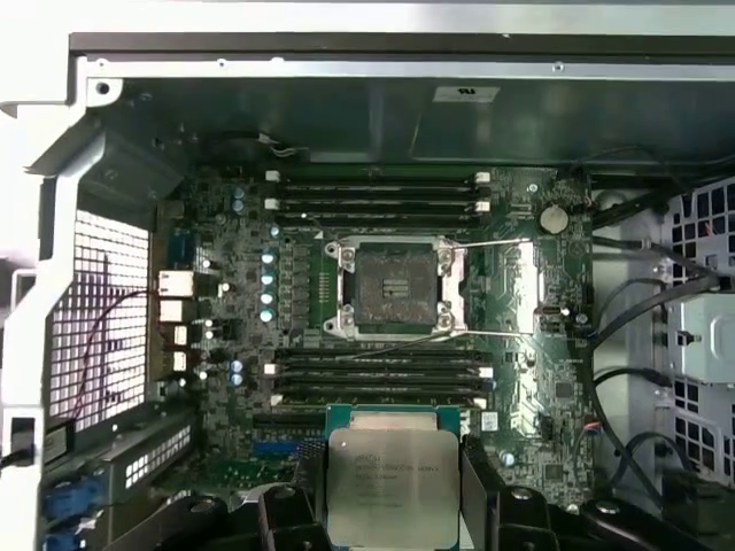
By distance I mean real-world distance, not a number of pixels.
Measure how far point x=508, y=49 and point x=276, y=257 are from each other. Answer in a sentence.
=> That's roughly 206 mm.
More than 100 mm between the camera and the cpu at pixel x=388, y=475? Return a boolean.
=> true
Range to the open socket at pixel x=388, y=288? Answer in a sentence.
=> It's 328 mm away.
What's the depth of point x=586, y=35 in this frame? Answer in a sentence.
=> It's roughly 182 mm from the lens.
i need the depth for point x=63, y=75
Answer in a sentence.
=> It's 185 mm away.
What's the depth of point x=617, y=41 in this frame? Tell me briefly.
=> 182 mm.
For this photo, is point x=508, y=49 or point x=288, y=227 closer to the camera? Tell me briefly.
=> Going with point x=508, y=49.
